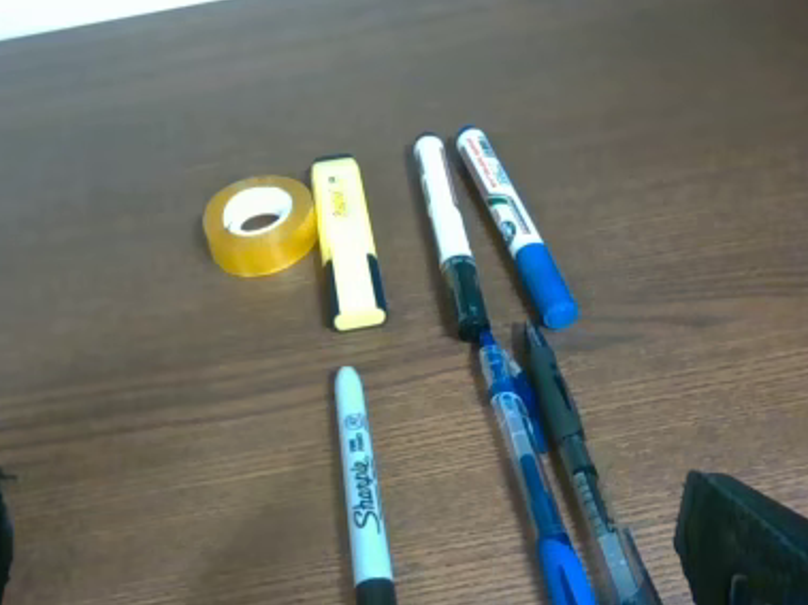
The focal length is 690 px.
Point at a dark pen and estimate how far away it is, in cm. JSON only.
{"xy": [553, 390], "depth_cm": 25.8}
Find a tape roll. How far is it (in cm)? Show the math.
Pixel: (259, 211)
Endpoints: (207, 236), (314, 215)
Span in pixels = sqrt((314 - 207)**2 + (236 - 215)**2) = 109 px
Actual span ~ 5.3 cm
Distance from the camera = focal length * actual span / span in pixels = 690 * 5.3 / 109 = 33.6 cm
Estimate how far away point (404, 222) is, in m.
0.349
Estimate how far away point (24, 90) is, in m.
0.503
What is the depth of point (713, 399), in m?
0.257
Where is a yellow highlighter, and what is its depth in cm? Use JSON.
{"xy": [340, 192], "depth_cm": 35.0}
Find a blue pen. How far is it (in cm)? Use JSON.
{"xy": [561, 567], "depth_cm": 21.2}
